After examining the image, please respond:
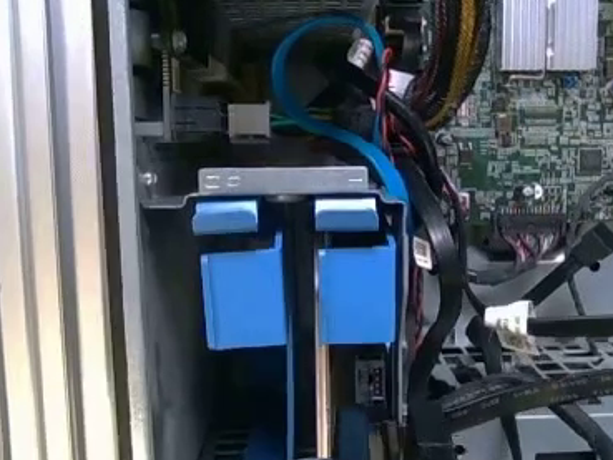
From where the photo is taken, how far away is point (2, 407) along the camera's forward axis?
0.339 meters

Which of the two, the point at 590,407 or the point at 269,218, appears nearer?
the point at 269,218

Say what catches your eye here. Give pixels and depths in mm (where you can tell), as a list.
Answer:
- disk (356, 288): 174 mm
- blue cable (279, 80)
- grey sheet-metal cage (288, 178): 170 mm
- white plug (509, 318)

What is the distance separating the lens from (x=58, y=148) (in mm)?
323

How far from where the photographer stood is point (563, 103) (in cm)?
30.0

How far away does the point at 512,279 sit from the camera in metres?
0.313

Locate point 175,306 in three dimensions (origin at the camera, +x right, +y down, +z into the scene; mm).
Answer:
(-41, 24, 207)

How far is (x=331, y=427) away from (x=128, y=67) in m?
0.111

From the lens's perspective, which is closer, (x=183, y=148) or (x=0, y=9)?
(x=183, y=148)

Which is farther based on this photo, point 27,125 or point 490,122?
point 27,125

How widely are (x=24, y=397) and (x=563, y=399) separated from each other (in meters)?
0.268

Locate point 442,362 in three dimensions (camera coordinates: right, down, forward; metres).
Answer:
(0.061, 0.059, 0.289)

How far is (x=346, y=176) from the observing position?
171mm

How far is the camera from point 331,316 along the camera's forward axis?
0.175 m

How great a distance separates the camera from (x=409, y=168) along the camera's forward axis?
0.747ft

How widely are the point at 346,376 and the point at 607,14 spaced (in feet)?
0.718

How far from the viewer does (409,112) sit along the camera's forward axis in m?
0.223

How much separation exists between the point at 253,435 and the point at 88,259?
4.89 inches
